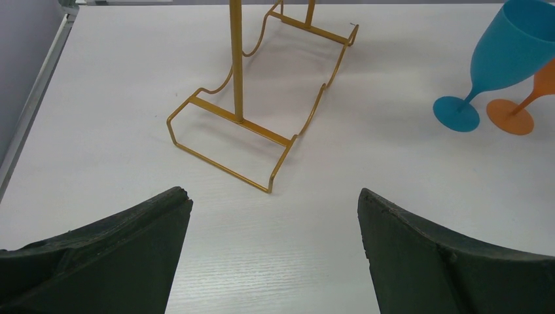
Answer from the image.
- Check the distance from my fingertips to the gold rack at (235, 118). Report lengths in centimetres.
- 22.5cm.
